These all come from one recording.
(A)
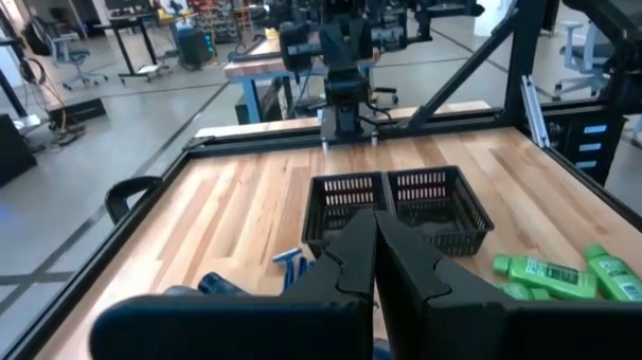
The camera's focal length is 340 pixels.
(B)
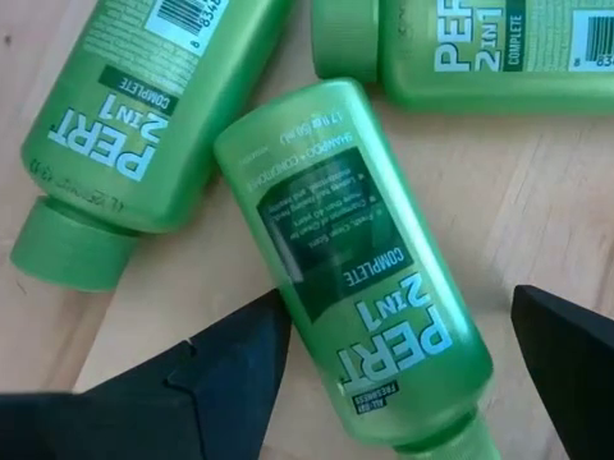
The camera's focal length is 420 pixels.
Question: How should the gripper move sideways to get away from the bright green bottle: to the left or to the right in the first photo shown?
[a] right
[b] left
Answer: b

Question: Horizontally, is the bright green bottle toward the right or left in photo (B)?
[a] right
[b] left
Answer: b

